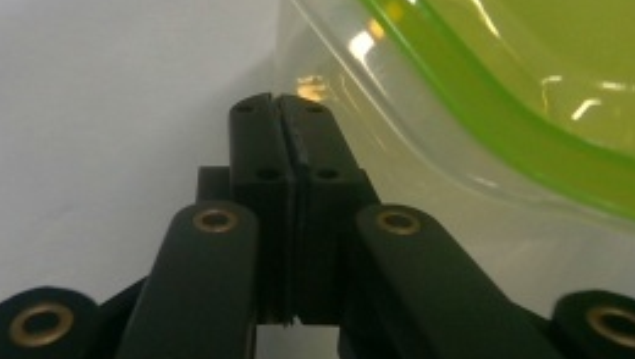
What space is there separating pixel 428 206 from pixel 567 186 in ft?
0.112

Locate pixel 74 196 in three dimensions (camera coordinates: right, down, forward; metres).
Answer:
(-0.053, 0.004, 0.109)

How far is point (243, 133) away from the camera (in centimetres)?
9.9

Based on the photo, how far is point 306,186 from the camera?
8.7 cm

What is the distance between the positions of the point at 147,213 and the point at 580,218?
0.095m

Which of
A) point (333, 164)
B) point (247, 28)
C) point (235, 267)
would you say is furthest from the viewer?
point (247, 28)

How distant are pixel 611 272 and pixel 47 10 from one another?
142mm

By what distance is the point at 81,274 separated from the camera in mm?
104

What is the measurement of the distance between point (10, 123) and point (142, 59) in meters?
0.034

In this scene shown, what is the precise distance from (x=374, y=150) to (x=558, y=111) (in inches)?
2.30

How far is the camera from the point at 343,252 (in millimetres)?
85

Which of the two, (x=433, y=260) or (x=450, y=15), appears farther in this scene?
(x=450, y=15)

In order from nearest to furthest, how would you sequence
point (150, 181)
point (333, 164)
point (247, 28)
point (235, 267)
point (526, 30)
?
point (235, 267)
point (333, 164)
point (150, 181)
point (247, 28)
point (526, 30)

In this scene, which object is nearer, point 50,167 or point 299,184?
point 299,184

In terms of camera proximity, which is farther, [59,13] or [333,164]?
[59,13]

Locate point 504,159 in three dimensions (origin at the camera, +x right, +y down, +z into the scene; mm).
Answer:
(41, -5, 127)

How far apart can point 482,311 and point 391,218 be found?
0.072ft

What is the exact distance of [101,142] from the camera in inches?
4.53

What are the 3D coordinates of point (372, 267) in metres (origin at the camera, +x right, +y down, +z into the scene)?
(0.007, 0.012, 0.074)

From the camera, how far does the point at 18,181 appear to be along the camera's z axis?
10.7 centimetres

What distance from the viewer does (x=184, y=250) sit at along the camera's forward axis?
7.1 centimetres

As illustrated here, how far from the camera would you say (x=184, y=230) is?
7.4 cm

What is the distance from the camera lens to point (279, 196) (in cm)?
8.6
